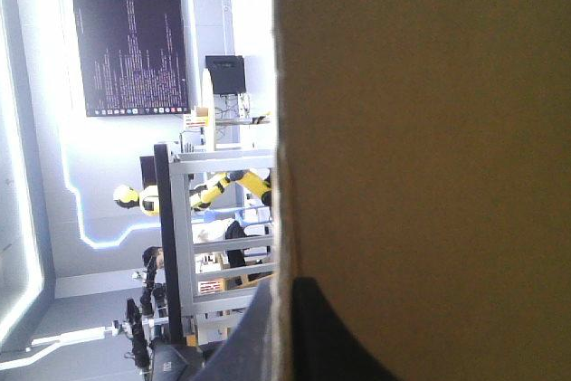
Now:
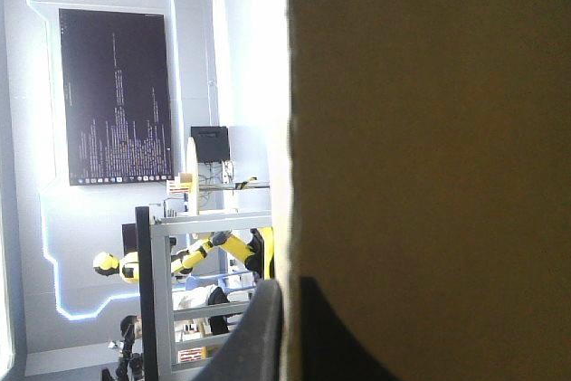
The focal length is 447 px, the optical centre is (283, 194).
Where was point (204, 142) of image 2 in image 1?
[220, 73]
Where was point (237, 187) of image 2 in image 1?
[254, 122]
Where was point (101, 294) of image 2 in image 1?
[123, 224]
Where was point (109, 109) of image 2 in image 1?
[122, 37]
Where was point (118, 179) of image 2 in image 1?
[134, 111]
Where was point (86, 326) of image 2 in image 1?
[109, 254]
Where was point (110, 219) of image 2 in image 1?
[128, 150]
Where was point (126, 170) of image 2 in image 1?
[141, 102]
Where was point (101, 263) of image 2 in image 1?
[122, 196]
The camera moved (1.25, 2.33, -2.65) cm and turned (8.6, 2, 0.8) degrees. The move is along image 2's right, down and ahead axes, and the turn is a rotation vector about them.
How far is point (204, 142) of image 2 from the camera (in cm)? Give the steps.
In image 1: (220, 73)
Lens distortion: small
Corrected for the turn = (220, 73) rotated by (-8.6, -2, -0.8) degrees = (205, 143)
Disparity in x = 205 - 204 = 1 px, too small to triangulate
Depth ≈ 499.3 cm
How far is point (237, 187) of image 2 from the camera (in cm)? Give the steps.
In image 1: (254, 122)
Lens distortion: small
Corrected for the turn = (254, 122) rotated by (-8.6, -2, -0.8) degrees = (238, 190)
Disparity in y = 190 - 187 = 3 px, too small to triangulate
Depth ≈ 356.7 cm
